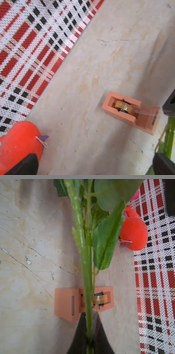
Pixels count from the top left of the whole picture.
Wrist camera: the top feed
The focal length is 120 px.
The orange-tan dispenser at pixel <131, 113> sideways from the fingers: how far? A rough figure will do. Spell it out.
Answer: Three inches to the right
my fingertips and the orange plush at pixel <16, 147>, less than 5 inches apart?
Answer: No
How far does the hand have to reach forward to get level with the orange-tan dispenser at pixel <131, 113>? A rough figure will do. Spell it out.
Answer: Six inches
